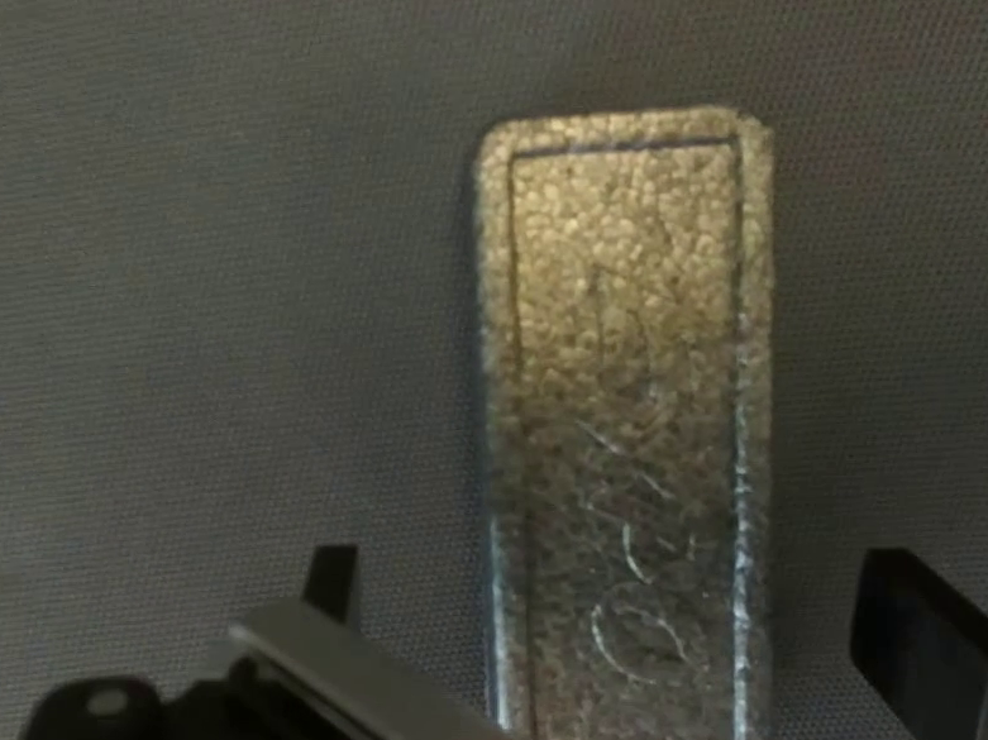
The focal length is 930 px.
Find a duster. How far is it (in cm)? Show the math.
Location: (628, 368)
Endpoints: (481, 445), (769, 445)
Apparent span = 769 - 481 = 288 px
Actual span ≈ 5.0 cm
Distance = focal length × actual span / apparent span = 930 × 5.0 / 288 = 16.1 cm
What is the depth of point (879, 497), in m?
0.180
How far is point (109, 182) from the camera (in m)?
0.175
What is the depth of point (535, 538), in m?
0.167
